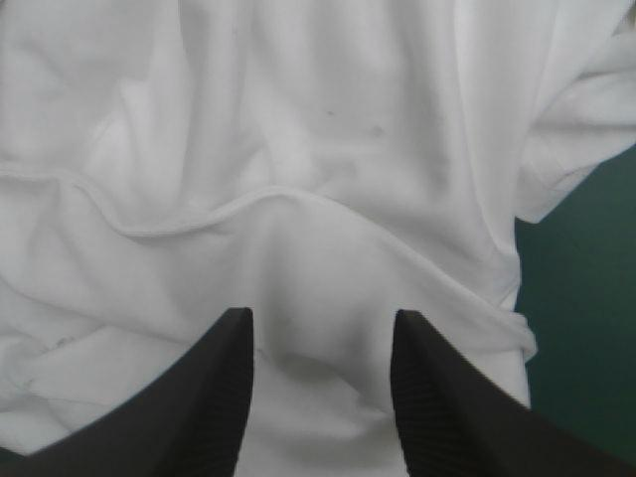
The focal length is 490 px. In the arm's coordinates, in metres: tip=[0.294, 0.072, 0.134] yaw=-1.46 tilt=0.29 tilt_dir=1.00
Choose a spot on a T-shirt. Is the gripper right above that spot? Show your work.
T-shirt: at (321, 164)
Spot straight below the gripper: (351, 285)
Error right in the image ~ -0.013 m
Error up in the image ~ 0.041 m
Image right, in the arm's axes = (cos(yaw), sin(yaw)) = (cos(-1.46), sin(-1.46)) = (0.111, -0.994)
Image up, in the arm's axes = (-sin(yaw), cos(yaw)) = (0.994, 0.111)
Move = error right * image right + error up * image up = -0.013 * (0.111, -0.994) + 0.041 * (0.994, 0.111) = (0.039, 0.017) m
Target = tip + move = (0.294, 0.072) + (0.039, 0.017) = (0.333, 0.089) m
Distance to move = sqrt(0.039**2 + 0.017**2) = 0.043 m
Lined up (within 0.02 m)? 0.043 >= 0.02, so no
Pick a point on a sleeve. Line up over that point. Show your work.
Sleeve: at (586, 124)
Spot straight below the gripper: (351, 285)
Error right in the image ~ 0.068 m
Error up in the image ~ 0.055 m
Image right, in the arm's axes = (cos(yaw), sin(yaw)) = (cos(-1.46), sin(-1.46)) = (0.111, -0.994)
Image up, in the arm's axes = (-sin(yaw), cos(yaw)) = (0.994, 0.111)
Move = error right * image right + error up * image up = 0.068 * (0.111, -0.994) + 0.055 * (0.994, 0.111) = (0.062, -0.061) m
Target = tip + move = (0.294, 0.072) + (0.062, -0.061) = (0.356, 0.011) m
Distance to move = sqrt(0.062**2 + (-0.061)**2) = 0.087 m
Already lined up (within 0.02 m)? 0.087 >= 0.02, so no
